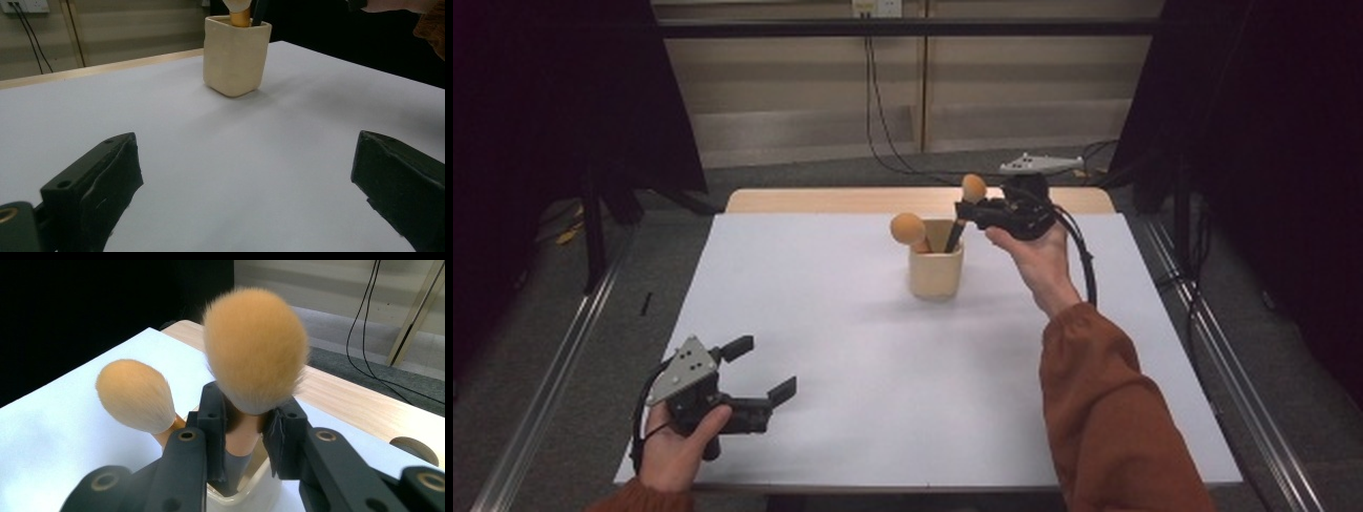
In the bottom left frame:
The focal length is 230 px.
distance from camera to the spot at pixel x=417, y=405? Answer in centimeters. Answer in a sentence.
The camera is separated from the spot at pixel x=417, y=405 by 111.9 centimetres.

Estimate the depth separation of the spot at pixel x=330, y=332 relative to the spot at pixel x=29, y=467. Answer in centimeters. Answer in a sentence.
The additional distance from the camera to the spot at pixel x=330, y=332, beyond the spot at pixel x=29, y=467, is 108.6 centimetres.

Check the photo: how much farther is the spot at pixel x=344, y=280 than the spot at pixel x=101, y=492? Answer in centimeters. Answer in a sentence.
Along the optical axis, the spot at pixel x=344, y=280 is offset behind the spot at pixel x=101, y=492 by 111.2 centimetres.

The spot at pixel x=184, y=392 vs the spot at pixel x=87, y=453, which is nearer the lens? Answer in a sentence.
In this photo, of the spot at pixel x=184, y=392 and the spot at pixel x=87, y=453, the one closer to the camera is the spot at pixel x=87, y=453.

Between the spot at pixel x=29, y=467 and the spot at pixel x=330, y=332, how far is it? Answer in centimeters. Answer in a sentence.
The distance separating the spot at pixel x=330, y=332 and the spot at pixel x=29, y=467 is roughly 148.8 centimetres.

